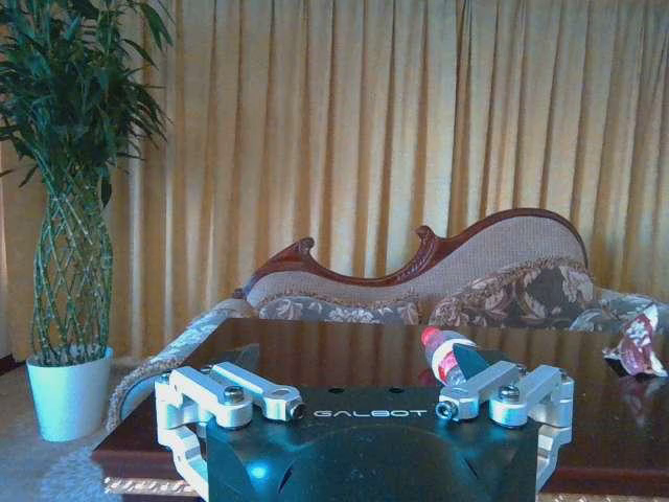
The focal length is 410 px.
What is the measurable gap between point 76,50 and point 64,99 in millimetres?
196

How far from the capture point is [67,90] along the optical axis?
163.1 centimetres

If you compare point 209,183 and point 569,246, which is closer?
point 569,246

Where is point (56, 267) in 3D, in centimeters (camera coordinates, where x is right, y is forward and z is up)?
(-119.3, 174.4, -5.0)

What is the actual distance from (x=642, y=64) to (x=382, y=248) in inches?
75.64

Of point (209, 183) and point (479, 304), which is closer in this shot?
point (479, 304)

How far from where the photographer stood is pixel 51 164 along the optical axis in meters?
1.704

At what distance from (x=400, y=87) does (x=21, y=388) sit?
2702mm

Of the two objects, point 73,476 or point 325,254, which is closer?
point 73,476

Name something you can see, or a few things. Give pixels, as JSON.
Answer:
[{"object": "bottle", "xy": [445, 357]}]

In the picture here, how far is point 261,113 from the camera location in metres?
2.398

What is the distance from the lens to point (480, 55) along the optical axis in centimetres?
242.9

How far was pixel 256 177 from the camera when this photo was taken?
7.974ft

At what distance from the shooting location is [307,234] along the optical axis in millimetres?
2460

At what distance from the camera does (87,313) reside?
189.0 centimetres

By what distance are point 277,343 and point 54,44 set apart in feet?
5.466

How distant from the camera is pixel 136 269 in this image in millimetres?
2419

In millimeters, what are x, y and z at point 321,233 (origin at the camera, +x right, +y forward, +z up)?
(-91, 2481, 131)
